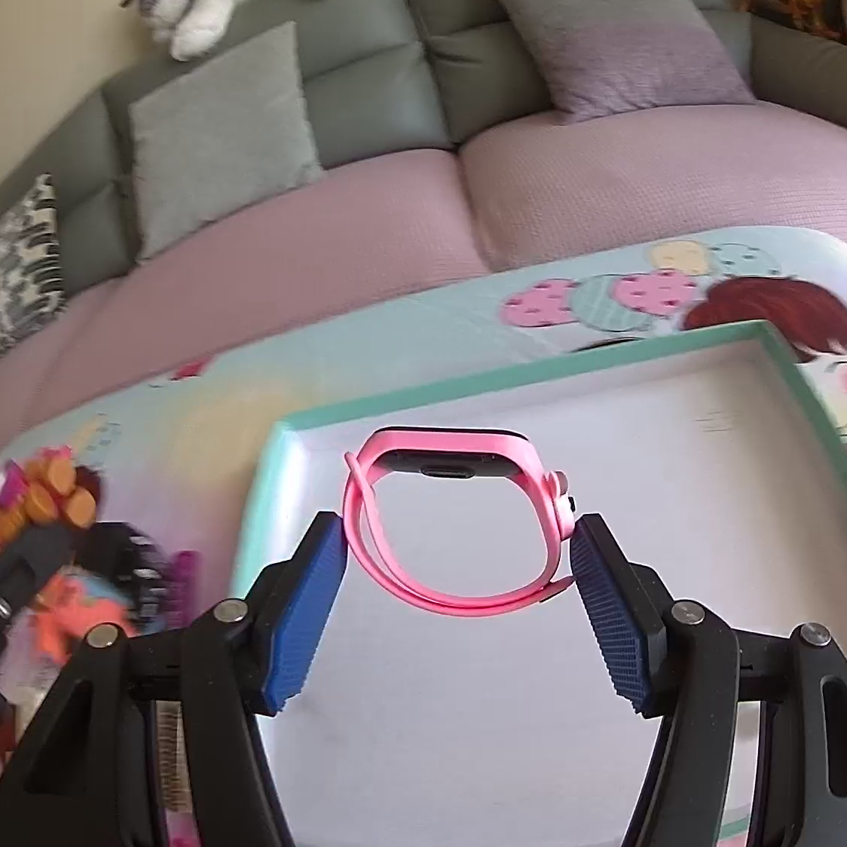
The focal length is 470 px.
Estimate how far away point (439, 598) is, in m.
0.112
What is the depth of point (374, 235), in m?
0.509
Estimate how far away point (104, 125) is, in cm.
77.2
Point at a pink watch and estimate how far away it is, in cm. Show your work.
Position in the image: (451, 454)
Edge pixels: (455, 615), (461, 429)
Apparent size = √((461 − 455)² + (615 − 429)²) = 186 px
Physical size ≈ 4.9 cm
Distance from the camera = focal length × physical size / apparent size = 470 × 4.9 / 186 = 12.4 cm
